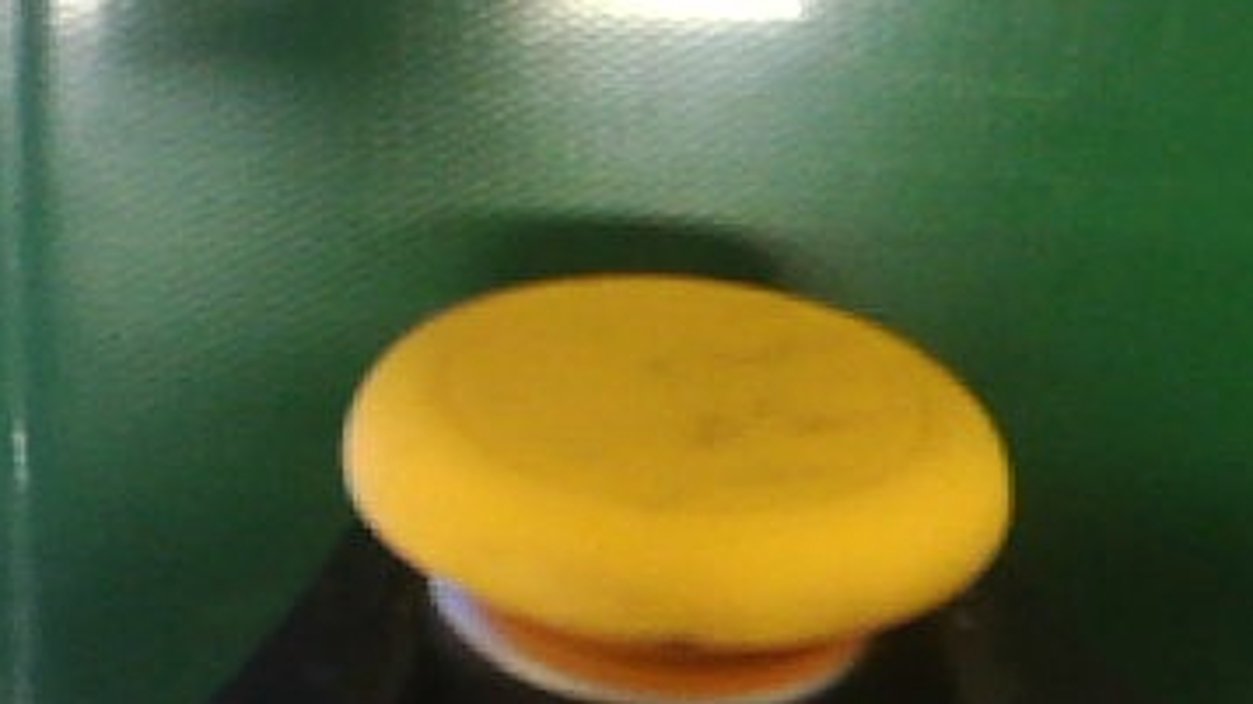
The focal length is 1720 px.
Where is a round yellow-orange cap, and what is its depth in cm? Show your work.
Pixel: (631, 457)
Edges: (344, 438), (1011, 484)
Size in pixels = sqrt((1011 - 344)^2 + (484 - 438)^2) = 669 px
Real size: about 4.1 cm
Depth = focal length * real size / size in pixels = 1720 * 4.1 / 669 = 10.5 cm
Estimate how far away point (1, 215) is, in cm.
11.9
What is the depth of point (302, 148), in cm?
11.9
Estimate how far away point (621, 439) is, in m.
0.102
